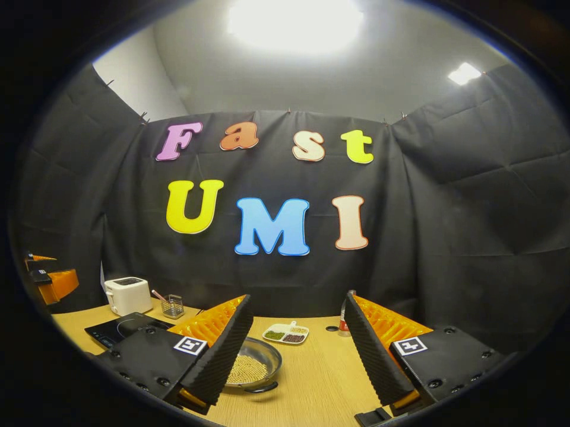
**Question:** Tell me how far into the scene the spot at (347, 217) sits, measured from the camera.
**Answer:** I'd estimate 92.2 centimetres.

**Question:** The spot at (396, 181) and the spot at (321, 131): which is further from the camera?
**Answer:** The more distant is the spot at (321, 131).

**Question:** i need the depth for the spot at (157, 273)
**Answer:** Its depth is about 84.6 centimetres.

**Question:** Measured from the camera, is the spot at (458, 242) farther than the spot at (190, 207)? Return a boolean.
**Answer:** false

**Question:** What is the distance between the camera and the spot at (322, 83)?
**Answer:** 160.4 centimetres from the camera.

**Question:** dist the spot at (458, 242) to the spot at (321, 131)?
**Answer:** It comes to 102.4 centimetres.

